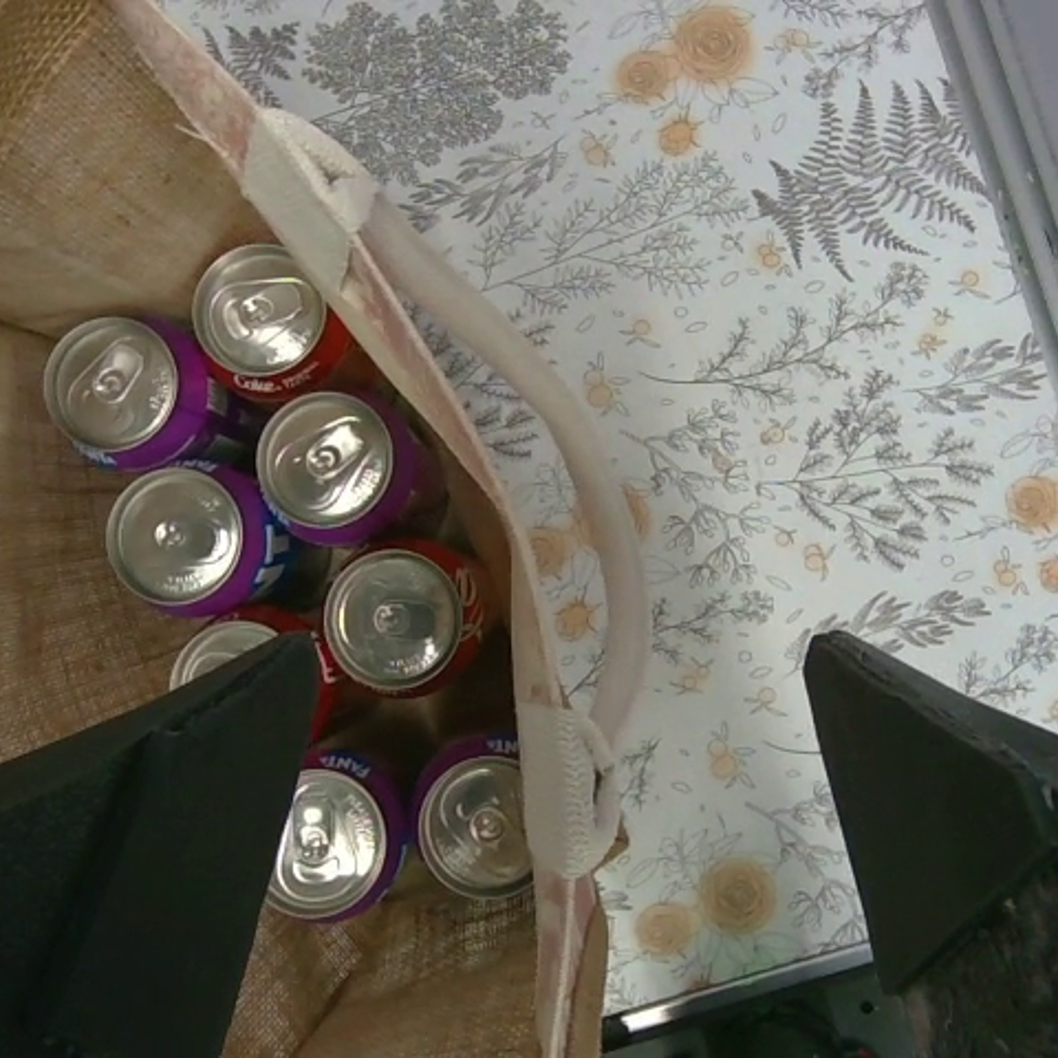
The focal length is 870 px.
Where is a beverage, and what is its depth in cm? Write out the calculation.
Location: (133, 397)
Opposite edges: (153, 320), (153, 468)
Size in the image = 468 - 320 = 148 px
True size ~ 5.9 cm
Depth = focal length * true size / size in the image = 870 * 5.9 / 148 = 34.7 cm
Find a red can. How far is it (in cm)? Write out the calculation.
Location: (408, 607)
Opposite edges: (334, 584), (476, 649)
Size in the image = sqrt((476 - 334)**2 + (649 - 584)**2) = 156 px
True size ~ 6.1 cm
Depth = focal length * true size / size in the image = 870 * 6.1 / 156 = 34.0 cm
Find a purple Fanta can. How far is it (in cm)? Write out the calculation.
Location: (344, 468)
Opposite edges: (270, 501), (409, 429)
Size in the image = sqrt((409 - 270)**2 + (501 - 429)**2) = 157 px
True size ~ 6.1 cm
Depth = focal length * true size / size in the image = 870 * 6.1 / 157 = 33.8 cm
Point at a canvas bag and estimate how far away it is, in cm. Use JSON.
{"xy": [84, 164], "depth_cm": 25.1}
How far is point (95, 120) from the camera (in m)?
0.24
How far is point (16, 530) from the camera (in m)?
0.33
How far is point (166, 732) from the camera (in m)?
0.10
